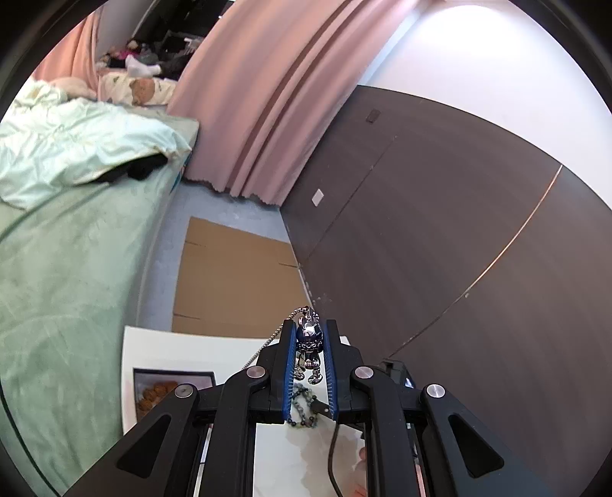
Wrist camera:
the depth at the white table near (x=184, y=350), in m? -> 0.305 m or so.
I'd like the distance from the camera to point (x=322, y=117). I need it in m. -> About 1.346 m.
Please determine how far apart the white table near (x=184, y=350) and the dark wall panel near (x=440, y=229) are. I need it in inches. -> About 31.9 in apart.
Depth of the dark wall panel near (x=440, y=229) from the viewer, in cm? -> Roughly 72.0 cm from the viewpoint.
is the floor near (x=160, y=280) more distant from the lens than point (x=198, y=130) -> No
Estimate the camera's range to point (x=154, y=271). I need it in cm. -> Roughly 85.8 cm from the viewpoint.
